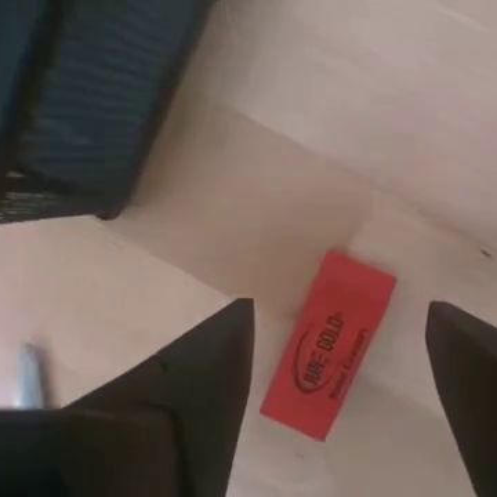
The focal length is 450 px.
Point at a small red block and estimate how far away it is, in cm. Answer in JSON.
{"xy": [330, 347], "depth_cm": 11.8}
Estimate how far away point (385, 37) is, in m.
0.106
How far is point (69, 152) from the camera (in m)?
0.093
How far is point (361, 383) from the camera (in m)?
0.119
